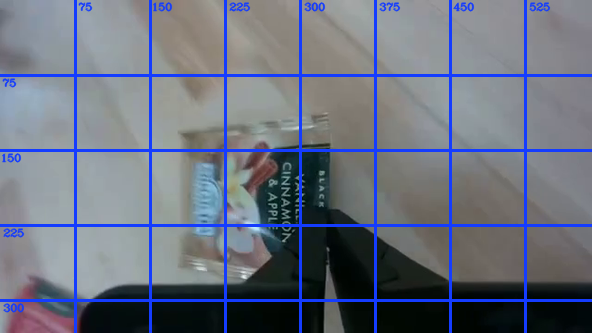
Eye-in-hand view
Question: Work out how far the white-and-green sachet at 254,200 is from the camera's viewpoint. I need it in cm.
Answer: Its depth is about 12.4 centimetres.

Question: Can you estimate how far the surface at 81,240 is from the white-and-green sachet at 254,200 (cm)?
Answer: About 11.6 centimetres, straight-line.

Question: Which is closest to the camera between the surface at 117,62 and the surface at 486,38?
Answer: Looks like the surface at 486,38.

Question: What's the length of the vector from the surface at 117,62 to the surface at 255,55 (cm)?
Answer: Straight line: 10.1 centimetres.

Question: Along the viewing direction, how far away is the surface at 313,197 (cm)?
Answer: 11.4 centimetres from the camera.

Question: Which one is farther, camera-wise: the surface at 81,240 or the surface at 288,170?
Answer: I'd go with the surface at 81,240.

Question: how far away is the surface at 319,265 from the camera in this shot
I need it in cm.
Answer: 6.6 centimetres, roughly.

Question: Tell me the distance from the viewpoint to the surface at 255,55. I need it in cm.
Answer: The depth is 14.8 centimetres.

